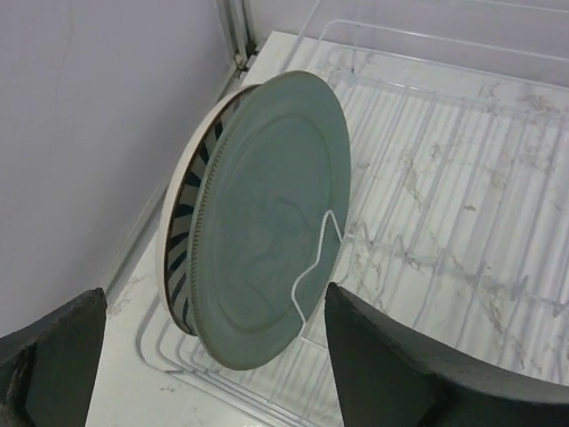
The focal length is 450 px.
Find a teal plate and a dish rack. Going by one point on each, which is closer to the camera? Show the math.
Teal plate: at (278, 168), depth: about 32.4 cm
Dish rack: at (453, 86), depth: about 49.0 cm
Comparison: 32.4 < 49.0
Closer to the camera: teal plate
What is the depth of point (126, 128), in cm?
47.1
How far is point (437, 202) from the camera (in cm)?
44.1
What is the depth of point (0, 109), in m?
0.334
